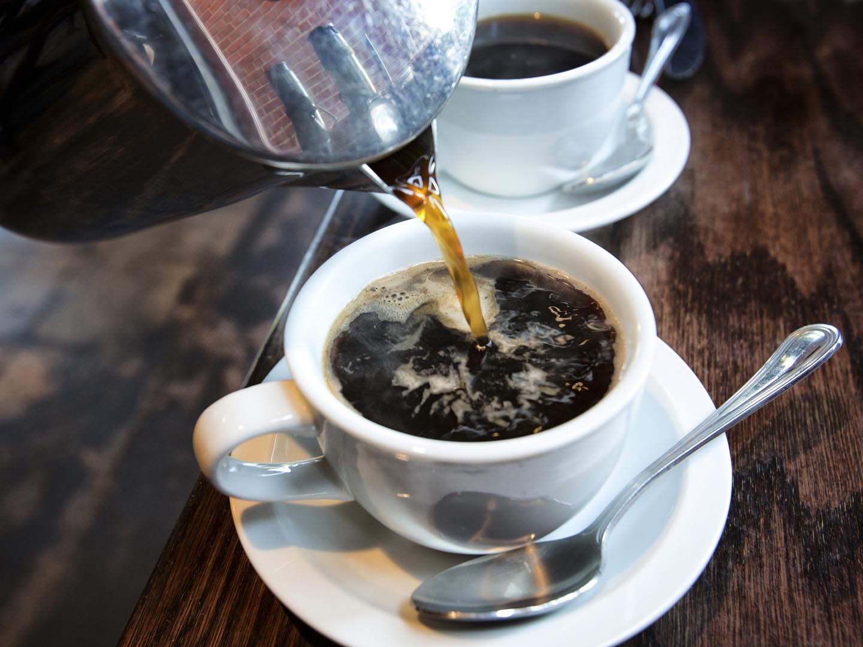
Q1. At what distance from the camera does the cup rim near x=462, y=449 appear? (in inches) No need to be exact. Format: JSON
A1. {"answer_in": 11}

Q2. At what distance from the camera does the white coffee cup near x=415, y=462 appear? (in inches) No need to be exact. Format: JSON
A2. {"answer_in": 11}

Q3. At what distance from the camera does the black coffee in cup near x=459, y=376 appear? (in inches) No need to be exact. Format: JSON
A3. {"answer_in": 13}

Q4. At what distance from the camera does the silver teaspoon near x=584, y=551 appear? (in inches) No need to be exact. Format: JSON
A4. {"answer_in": 12}

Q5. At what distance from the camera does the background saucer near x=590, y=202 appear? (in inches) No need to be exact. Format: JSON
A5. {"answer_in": 19}

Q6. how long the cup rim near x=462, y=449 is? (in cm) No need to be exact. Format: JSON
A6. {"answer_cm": 10}

